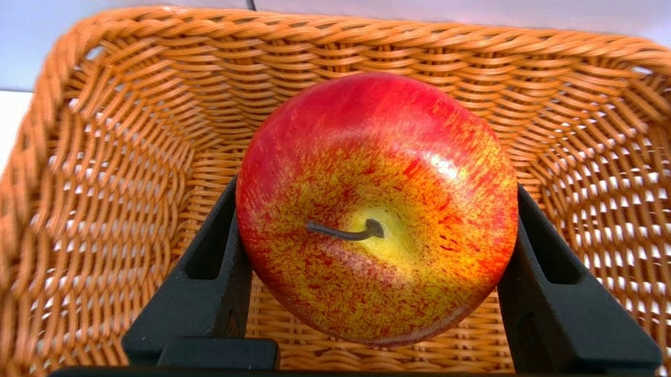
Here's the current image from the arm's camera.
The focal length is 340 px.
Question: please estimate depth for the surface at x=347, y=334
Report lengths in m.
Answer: Roughly 0.084 metres

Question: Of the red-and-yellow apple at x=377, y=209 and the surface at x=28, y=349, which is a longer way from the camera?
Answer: The surface at x=28, y=349

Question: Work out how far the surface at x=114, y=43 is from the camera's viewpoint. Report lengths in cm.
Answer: Roughly 15.6 centimetres

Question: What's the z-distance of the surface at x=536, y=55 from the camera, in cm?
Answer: Roughly 15.4 centimetres

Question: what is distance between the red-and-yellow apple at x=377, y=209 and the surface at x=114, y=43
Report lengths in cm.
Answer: Roughly 15.6 centimetres

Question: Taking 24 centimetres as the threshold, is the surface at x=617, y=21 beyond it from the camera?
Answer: No

